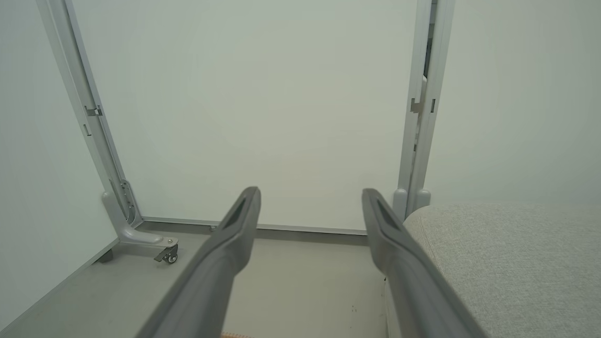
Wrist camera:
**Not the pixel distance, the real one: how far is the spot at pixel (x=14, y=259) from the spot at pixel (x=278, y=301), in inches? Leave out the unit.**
25.4

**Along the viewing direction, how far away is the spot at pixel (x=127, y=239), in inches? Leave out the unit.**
33.2

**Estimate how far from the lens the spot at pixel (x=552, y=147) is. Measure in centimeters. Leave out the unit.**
64.0

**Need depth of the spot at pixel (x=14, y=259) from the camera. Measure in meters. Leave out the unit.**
0.567

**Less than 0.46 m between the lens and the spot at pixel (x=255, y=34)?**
no

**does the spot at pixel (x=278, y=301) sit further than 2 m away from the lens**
no

